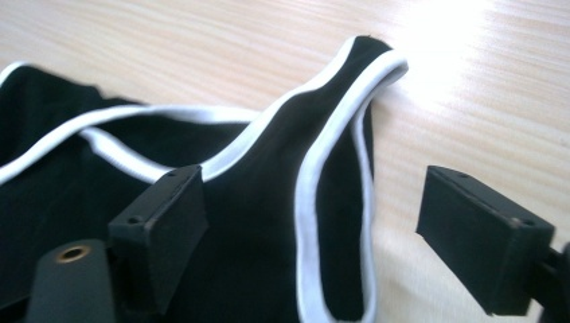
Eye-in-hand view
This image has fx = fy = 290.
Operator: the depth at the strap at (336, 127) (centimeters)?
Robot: 16.0 centimetres
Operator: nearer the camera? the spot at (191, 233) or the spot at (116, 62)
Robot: the spot at (191, 233)
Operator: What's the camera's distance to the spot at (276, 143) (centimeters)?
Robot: 16.7 centimetres
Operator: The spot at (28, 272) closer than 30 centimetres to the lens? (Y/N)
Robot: Y
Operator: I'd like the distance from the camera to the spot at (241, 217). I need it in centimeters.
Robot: 14.2 centimetres
